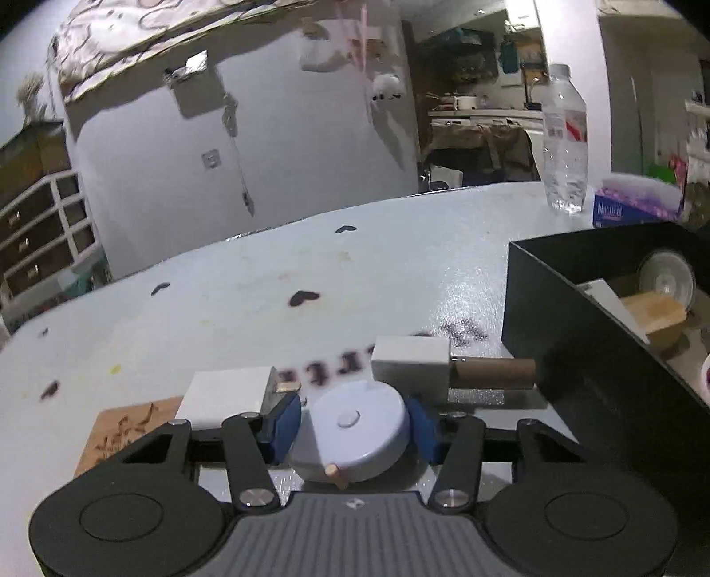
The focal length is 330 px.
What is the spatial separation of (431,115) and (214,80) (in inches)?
96.32

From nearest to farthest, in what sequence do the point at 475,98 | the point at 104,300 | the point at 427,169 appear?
1. the point at 104,300
2. the point at 427,169
3. the point at 475,98

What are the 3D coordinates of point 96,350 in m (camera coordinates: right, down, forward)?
(-0.273, 0.028, 0.272)

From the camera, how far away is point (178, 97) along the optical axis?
710mm

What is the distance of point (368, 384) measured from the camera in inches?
5.62

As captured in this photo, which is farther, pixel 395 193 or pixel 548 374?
pixel 395 193

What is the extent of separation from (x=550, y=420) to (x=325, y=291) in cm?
20.6

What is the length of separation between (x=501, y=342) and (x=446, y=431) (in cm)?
11.9

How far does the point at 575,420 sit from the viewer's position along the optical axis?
0.13m

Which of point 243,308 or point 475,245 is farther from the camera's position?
point 475,245

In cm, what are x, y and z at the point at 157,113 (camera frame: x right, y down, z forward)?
(-59.3, -63.3, 71.5)

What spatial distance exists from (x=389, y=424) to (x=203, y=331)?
20.6 centimetres

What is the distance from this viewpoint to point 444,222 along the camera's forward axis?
0.39 metres

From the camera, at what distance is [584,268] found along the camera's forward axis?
0.588 ft

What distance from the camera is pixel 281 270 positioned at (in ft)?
1.13

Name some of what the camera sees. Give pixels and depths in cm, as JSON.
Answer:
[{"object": "wooden coaster", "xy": [129, 426], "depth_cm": 15.3}, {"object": "round pale-blue disc", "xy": [355, 413], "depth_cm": 13.1}, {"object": "brown cardboard tube", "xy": [493, 373], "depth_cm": 15.1}, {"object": "black box", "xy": [577, 337], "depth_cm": 12.0}]

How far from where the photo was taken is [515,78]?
73.52 inches

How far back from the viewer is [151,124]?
72.6 cm
